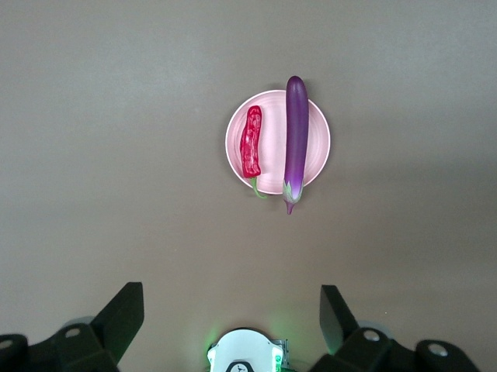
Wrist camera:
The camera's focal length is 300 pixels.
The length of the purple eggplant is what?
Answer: 9.1 inches, roughly.
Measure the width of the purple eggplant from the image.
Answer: 1.5 inches wide.
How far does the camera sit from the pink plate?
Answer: Estimated at 23.2 inches.
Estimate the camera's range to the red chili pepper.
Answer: That's 22.0 inches.
